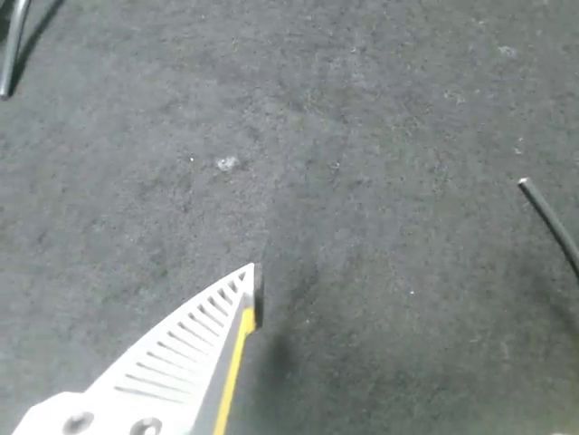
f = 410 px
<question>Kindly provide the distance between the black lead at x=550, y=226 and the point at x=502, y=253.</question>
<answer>Approximately 0.021 meters.</answer>
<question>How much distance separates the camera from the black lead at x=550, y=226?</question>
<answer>Approximately 0.148 meters.</answer>
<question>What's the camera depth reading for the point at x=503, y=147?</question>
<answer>Approximately 0.158 meters.</answer>
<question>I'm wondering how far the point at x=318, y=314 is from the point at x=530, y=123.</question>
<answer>Approximately 0.111 meters.</answer>
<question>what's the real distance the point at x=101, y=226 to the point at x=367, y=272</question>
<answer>Approximately 0.100 meters.</answer>
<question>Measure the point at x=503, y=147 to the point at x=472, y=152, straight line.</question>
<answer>Approximately 0.012 meters.</answer>
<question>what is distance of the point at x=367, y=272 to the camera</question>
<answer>Approximately 0.145 meters.</answer>
